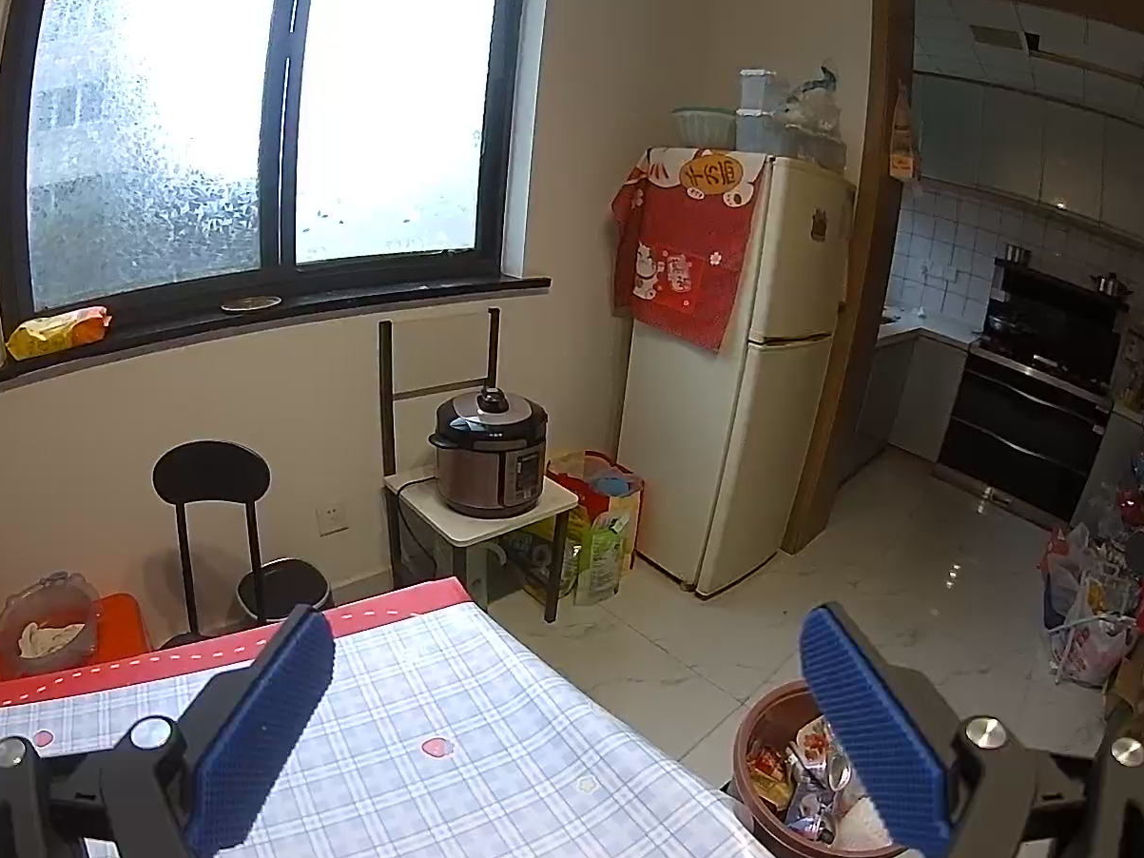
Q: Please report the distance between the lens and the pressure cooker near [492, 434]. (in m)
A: 1.322
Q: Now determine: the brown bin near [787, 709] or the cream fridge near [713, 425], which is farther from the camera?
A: cream fridge
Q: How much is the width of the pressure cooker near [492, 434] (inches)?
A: 10.2
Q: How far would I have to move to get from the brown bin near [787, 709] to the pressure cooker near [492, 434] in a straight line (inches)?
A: 35.1
